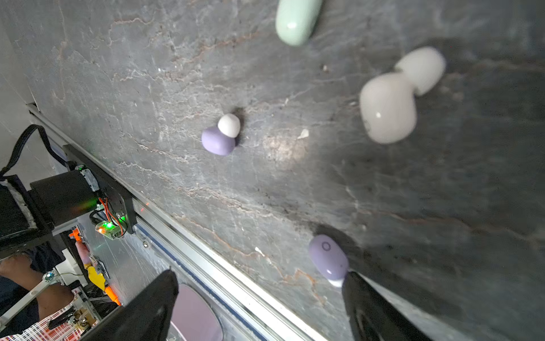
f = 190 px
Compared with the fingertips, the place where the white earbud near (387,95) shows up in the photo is higher.
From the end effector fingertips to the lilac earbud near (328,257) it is 3.6 cm.
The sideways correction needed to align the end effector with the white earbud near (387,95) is 4.1 cm right.
